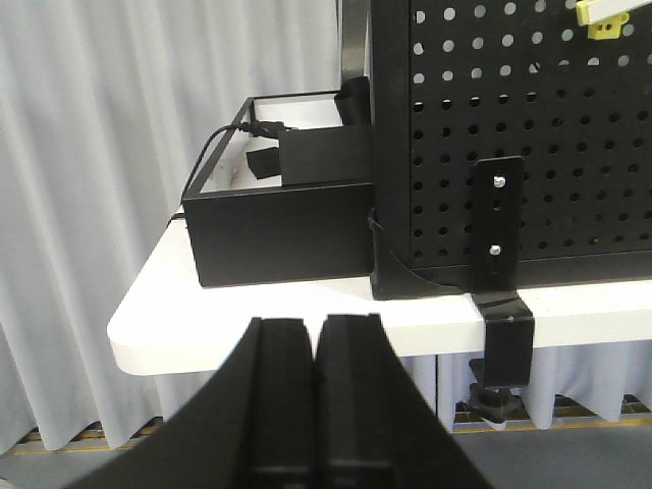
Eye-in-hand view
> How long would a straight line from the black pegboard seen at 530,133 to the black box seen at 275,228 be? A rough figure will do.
Looks like 18 centimeters.
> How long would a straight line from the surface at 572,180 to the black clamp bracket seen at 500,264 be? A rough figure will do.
Looks like 7 centimeters.
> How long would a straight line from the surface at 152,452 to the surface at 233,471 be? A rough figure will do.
Looks like 1 centimeter.
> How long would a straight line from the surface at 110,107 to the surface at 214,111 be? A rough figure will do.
Looks like 21 centimeters.
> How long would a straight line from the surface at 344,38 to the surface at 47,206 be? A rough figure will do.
Looks like 74 centimeters.
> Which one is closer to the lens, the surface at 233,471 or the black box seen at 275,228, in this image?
The closer one is the surface at 233,471.
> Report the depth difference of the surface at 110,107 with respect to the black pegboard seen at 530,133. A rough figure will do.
Depth difference is 72 centimeters.
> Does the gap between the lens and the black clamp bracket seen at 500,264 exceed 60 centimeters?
No.
